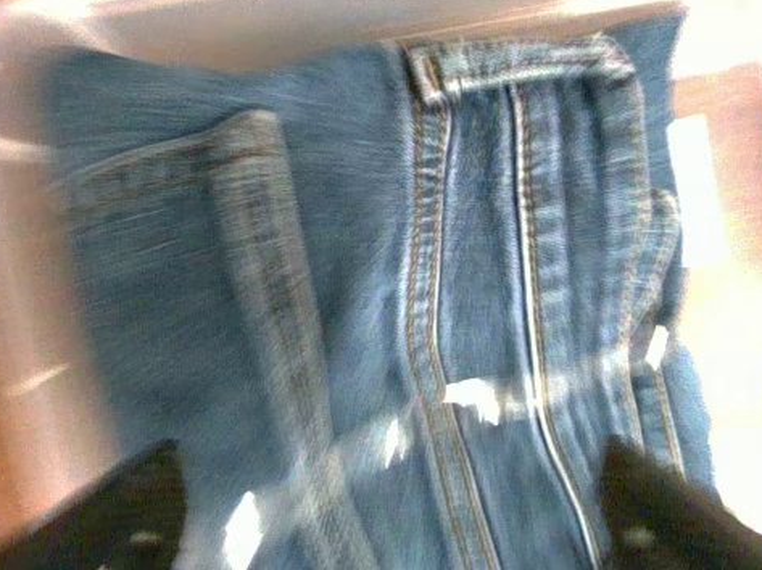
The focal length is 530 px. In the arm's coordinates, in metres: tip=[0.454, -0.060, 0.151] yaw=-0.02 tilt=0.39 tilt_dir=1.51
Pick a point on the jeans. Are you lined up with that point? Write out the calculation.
Jeans: pixel (427, 314)
Where the gripper would land: (391, 384)
Error right in the picture ≈ 0.011 m
Error up in the picture ≈ 0.020 m
Picture right, in the arm's axes = (cos(yaw), sin(yaw)) = (cos(-0.02), sin(-0.02)) = (1.000, -0.020)
Picture up, in the arm's axes = (-sin(yaw), cos(yaw)) = (0.020, 1.000)
Move = error right · picture right + error up · picture up = 0.011 · (1.000, -0.020) + 0.020 · (0.020, 1.000) = (0.011, 0.020) m
New position = tip + move = (0.454, -0.060) + (0.011, 0.020) = (0.465, -0.040) m
Length of the move = √(0.011² + 0.020²) = 0.023 m
Lined up (within 0.02 m)? 0.023 ≥ 0.02, so no
